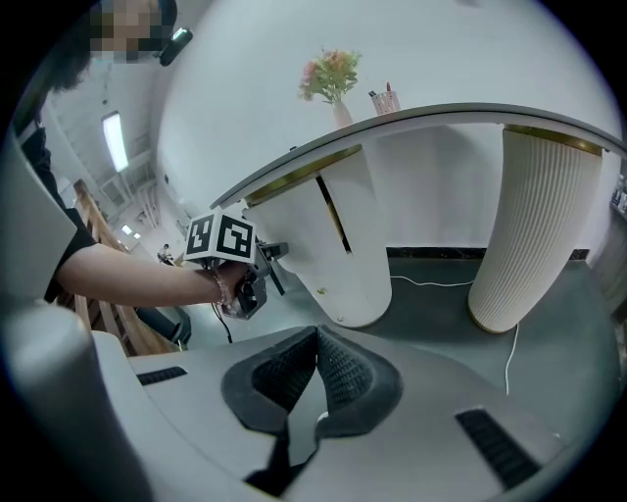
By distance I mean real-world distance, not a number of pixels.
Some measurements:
distance between pixel (258, 313) and pixel (406, 207) ... 49.7 inches
depth reading for pixel (305, 304) ... 38.9 inches
pixel (258, 313) range from camera ... 43.4 inches
more distant: pixel (373, 136) or pixel (439, 224) ... pixel (439, 224)
